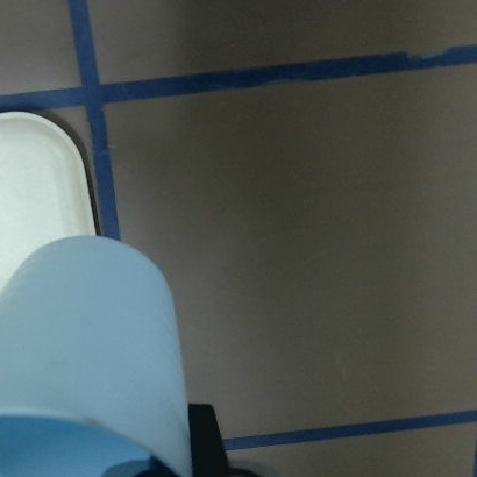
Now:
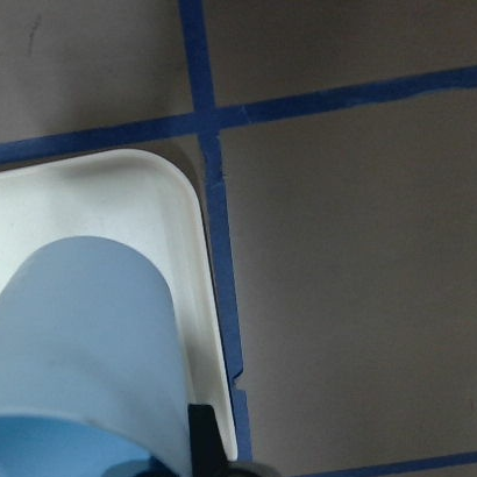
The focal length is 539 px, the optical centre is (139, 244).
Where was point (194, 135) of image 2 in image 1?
[82, 107]
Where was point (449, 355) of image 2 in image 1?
[316, 325]
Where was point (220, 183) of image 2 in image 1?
[105, 151]
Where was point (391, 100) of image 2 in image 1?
[248, 86]
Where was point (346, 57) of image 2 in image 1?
[207, 47]
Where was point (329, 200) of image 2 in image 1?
[200, 172]
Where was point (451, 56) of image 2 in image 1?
[296, 51]
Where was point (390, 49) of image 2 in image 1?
[244, 42]
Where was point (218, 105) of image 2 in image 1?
[101, 82]
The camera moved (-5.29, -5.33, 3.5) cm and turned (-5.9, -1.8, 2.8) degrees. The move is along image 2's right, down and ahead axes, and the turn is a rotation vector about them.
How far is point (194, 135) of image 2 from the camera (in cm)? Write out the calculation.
Match in image 1: (82, 107)
Lens distortion: small
Without the rotation = (82, 107) rotated by (5.9, 1.8, -2.8) degrees = (89, 49)
Parallax in x = 89 - 194 = -105 px
Pixels from centre = 89 - 139 = -50 px
Depth = (focal length * move right - pixels from centre * move ahead) / parallax = (539 * (-5.29) - (-50) * 3.5) / (-105) = (-2851.31 - (-175)) / (-105) = -2676.31 / (-105) = 25.5 cm
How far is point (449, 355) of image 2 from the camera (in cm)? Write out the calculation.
Match in image 1: (316, 325)
Lens distortion: small
Without the rotation = (316, 325) rotated by (5.9, 1.8, -2.8) degrees = (336, 260)
Parallax in x = 336 - 449 = -113 px
Pixels from centre = 336 - 139 = 197 px
Depth = (focal length * move right - pixels from centre * move ahead) / parallax = (539 * (-5.29) - 197 * 3.5) / (-113) = (-2851.31 - 689.5) / (-113) = -3540.81 / (-113) = 31.3 cm
